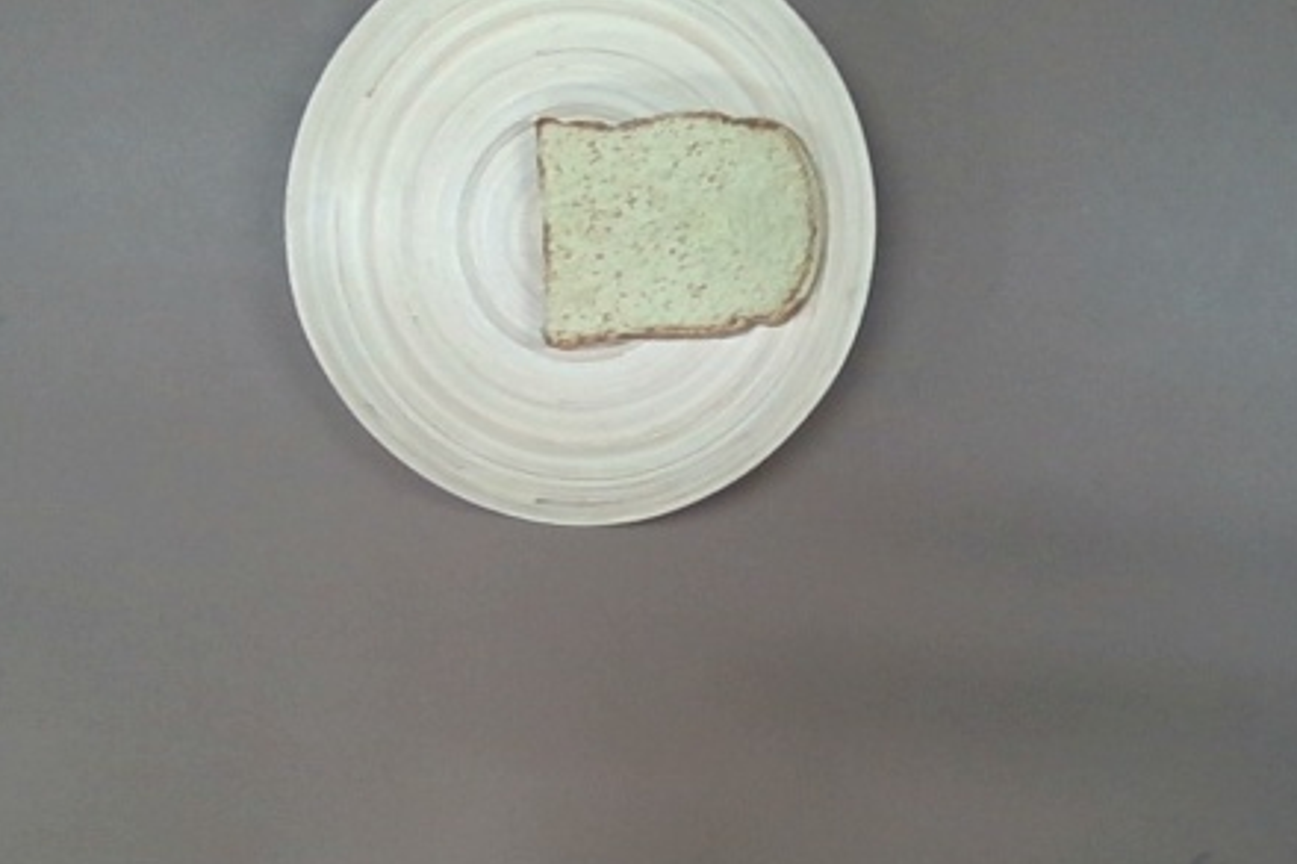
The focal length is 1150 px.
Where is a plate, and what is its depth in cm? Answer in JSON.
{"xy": [564, 16], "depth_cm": 57.1}
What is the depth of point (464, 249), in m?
0.60
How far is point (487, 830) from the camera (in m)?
0.68
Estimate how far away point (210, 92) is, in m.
0.61
